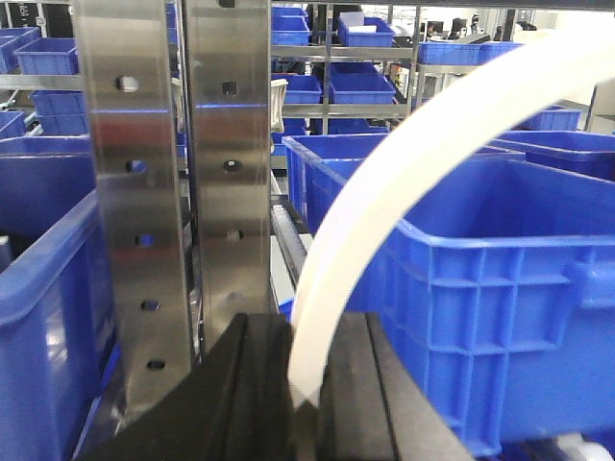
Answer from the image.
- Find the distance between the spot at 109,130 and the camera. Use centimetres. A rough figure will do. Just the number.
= 26
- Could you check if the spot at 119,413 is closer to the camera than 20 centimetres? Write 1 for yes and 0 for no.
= 0
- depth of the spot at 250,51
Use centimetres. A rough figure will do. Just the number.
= 27
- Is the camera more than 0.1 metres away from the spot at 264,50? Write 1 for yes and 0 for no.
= 1
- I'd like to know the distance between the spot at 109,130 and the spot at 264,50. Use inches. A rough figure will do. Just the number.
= 4
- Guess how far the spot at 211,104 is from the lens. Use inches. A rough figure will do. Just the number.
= 11
